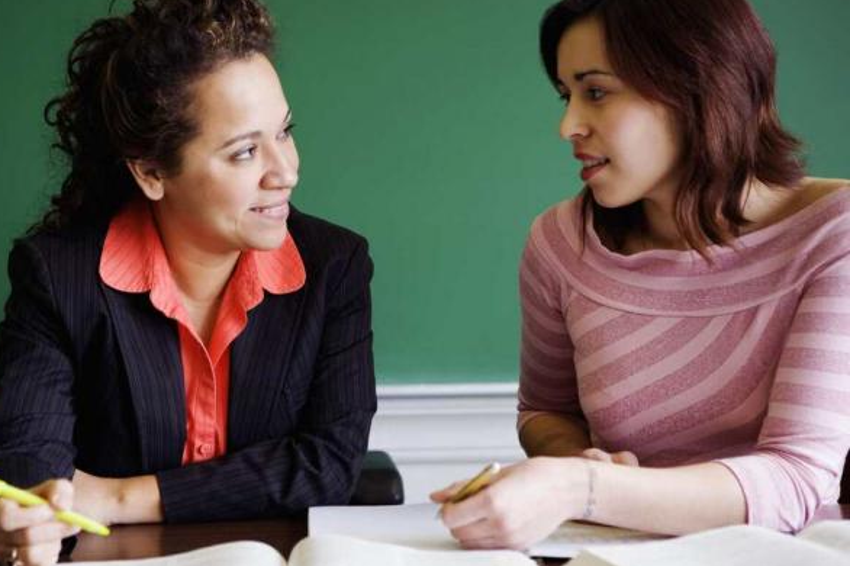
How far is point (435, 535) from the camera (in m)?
1.123
